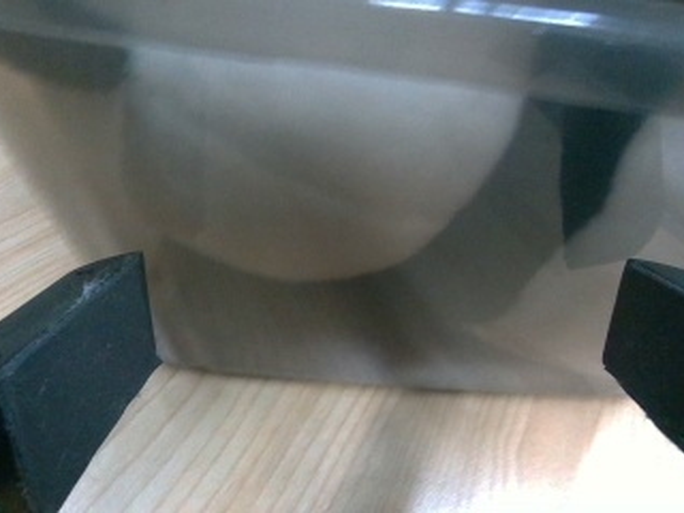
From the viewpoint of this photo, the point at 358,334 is 5.3 in away.
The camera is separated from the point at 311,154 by 3.6 in.
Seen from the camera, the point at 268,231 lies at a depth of 4.2 in.
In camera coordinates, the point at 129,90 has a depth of 3.1 in.
